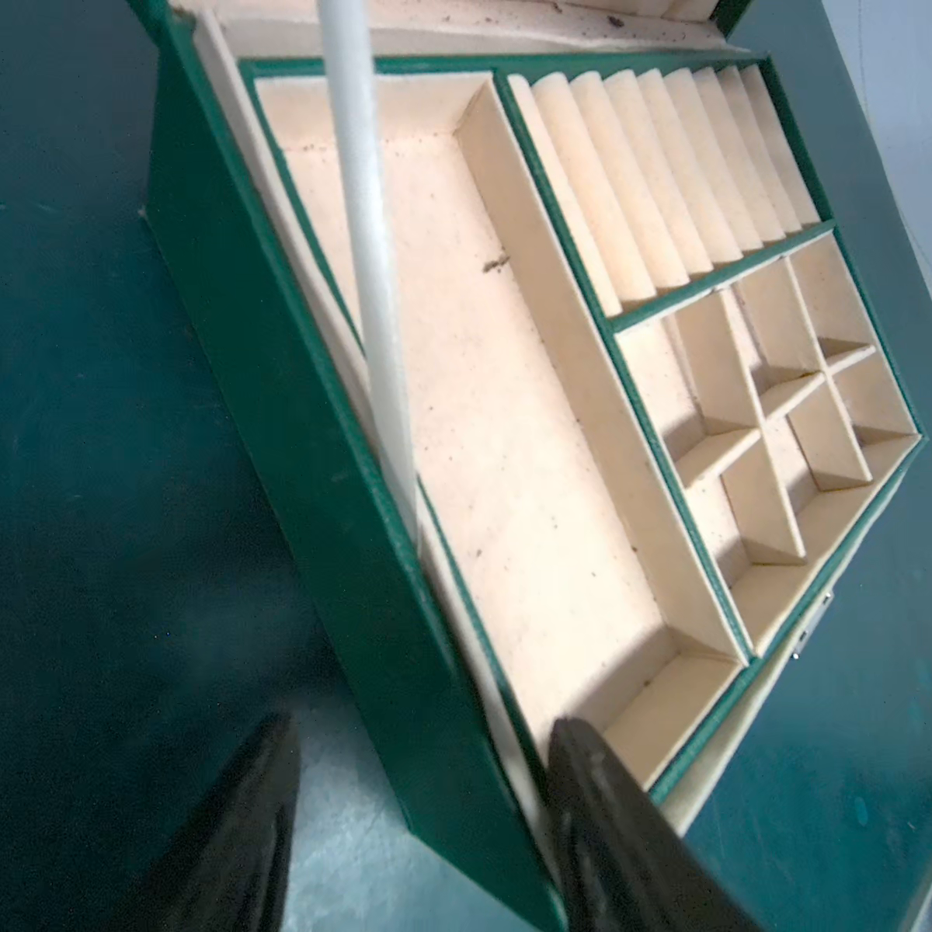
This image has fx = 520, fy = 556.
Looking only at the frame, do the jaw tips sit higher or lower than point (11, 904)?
higher
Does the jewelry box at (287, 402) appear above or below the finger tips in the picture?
above
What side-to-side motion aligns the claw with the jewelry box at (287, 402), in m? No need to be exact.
left 0.03 m
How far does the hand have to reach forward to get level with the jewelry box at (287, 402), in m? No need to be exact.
0.03 m
